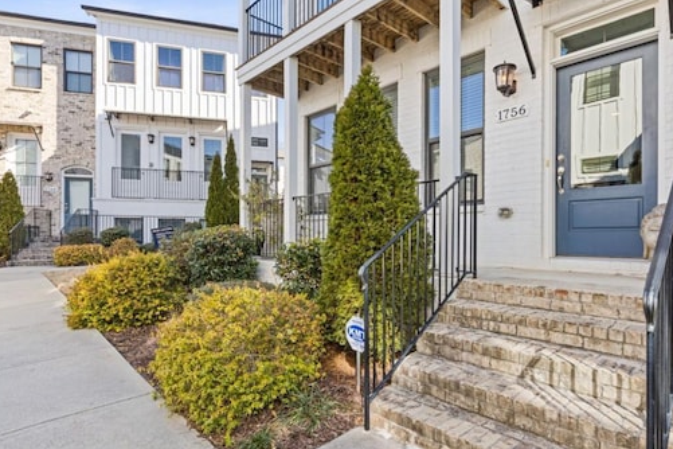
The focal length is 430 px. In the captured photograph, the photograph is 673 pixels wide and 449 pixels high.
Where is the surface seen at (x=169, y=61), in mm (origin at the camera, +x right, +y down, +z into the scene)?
(-5480, -5365, 14511)

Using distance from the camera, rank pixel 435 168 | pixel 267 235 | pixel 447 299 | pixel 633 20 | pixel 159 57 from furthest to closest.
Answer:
1. pixel 159 57
2. pixel 267 235
3. pixel 435 168
4. pixel 633 20
5. pixel 447 299

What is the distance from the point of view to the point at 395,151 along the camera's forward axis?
3.44 m

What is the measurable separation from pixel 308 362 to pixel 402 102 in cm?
418

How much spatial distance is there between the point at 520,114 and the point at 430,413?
353cm

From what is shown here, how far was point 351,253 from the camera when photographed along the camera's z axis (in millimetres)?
3405

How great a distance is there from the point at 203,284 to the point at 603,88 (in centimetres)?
531

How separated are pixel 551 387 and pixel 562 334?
0.41m

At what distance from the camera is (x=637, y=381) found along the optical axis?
82.7 inches

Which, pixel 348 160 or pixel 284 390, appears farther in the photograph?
pixel 348 160

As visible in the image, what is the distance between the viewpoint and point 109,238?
41.9 feet

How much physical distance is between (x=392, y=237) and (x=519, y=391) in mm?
1374

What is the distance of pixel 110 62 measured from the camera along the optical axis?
13.9 metres

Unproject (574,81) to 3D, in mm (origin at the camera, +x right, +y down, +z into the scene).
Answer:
(2479, -1484, 4406)

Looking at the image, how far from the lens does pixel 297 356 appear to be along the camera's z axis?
10.1ft

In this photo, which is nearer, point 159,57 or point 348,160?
point 348,160

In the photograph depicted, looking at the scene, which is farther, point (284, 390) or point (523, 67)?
point (523, 67)

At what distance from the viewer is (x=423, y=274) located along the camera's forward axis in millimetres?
3327

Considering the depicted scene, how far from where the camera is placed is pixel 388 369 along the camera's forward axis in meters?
3.09

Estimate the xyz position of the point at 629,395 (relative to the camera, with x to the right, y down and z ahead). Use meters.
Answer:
(1.52, 0.89, 2.12)

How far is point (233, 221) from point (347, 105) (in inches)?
252

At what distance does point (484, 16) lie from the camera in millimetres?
5133

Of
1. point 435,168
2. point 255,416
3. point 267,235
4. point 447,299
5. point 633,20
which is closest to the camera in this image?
point 255,416
